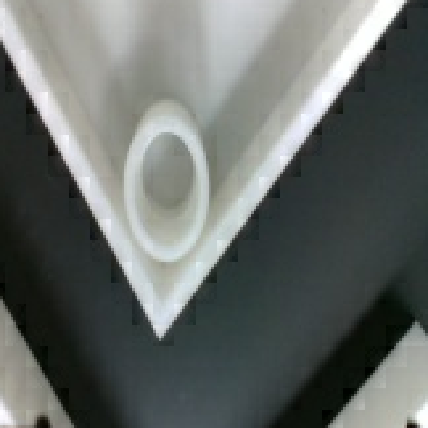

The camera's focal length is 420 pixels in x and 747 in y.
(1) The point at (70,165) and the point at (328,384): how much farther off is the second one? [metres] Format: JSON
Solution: {"answer_m": 0.054}
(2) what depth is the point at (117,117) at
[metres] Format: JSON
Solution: {"answer_m": 0.172}
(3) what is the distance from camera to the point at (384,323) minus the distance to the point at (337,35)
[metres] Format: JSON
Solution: {"answer_m": 0.035}
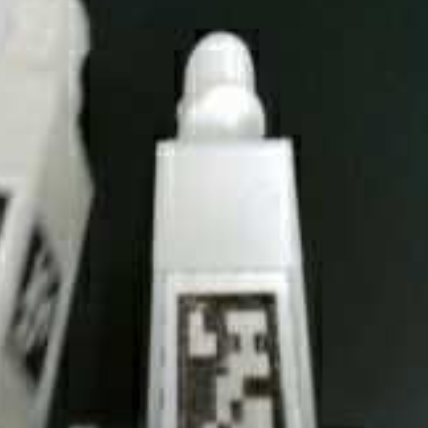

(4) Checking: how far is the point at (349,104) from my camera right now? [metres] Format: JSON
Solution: {"answer_m": 0.154}
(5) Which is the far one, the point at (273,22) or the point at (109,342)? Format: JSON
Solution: {"answer": "point at (273,22)"}
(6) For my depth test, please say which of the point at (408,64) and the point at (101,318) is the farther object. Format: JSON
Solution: {"answer": "point at (408,64)"}
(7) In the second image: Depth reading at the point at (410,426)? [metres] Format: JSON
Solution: {"answer_m": 0.122}
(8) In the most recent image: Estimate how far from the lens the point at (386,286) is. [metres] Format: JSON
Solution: {"answer_m": 0.134}
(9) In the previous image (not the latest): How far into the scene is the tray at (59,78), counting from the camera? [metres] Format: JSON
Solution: {"answer_m": 0.160}
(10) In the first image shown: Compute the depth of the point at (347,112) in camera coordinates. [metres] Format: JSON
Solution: {"answer_m": 0.183}
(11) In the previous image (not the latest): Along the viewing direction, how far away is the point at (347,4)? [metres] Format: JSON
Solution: {"answer_m": 0.173}
